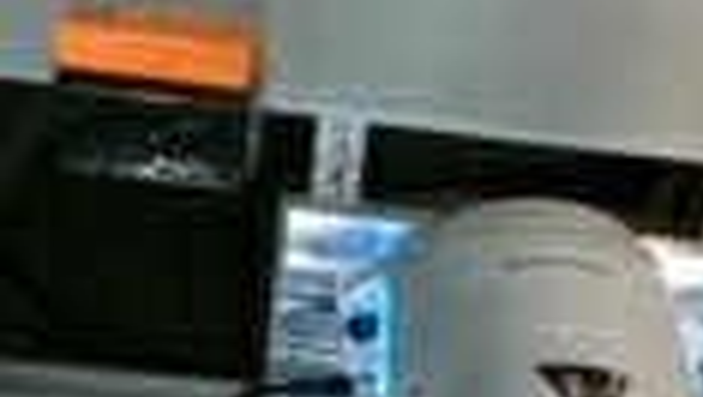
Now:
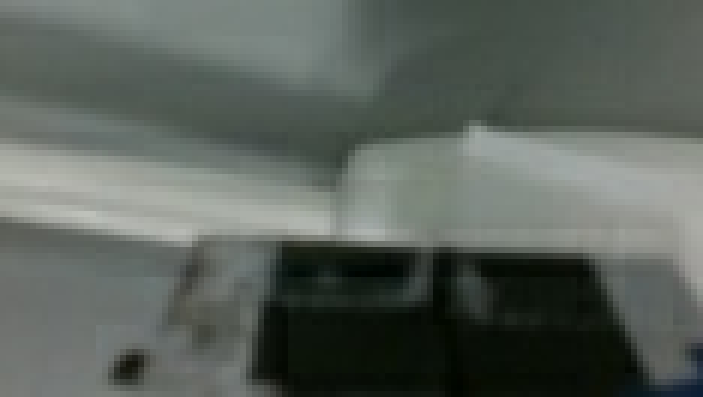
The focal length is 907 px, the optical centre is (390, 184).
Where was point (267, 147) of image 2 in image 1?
out of view
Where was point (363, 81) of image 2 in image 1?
out of view
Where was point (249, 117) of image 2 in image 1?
out of view
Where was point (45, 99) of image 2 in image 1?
out of view
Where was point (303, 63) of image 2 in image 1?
out of view
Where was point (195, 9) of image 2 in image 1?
out of view
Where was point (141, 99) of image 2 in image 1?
out of view
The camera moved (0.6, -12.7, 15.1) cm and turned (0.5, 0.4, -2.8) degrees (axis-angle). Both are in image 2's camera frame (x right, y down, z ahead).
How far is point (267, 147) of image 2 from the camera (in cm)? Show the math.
Match in image 1: out of view, so can't triangulate
Estimated depth ~ 8.2 cm
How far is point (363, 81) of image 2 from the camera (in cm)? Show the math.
Match in image 1: out of view, so can't triangulate
Estimated depth ~ 7.9 cm
